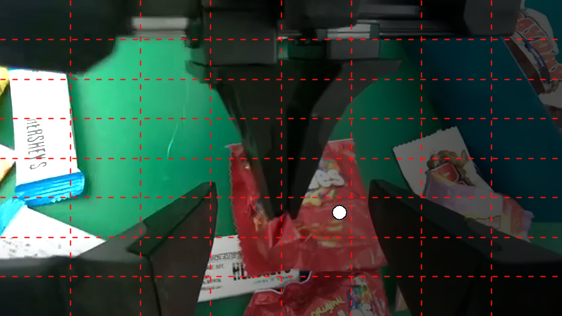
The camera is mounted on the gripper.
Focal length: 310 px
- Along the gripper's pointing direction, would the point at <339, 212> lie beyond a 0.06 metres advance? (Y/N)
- N.
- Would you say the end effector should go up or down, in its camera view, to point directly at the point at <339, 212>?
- Nudge it down.
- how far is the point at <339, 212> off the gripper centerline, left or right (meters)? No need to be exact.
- Best guess: 0.03 metres right.
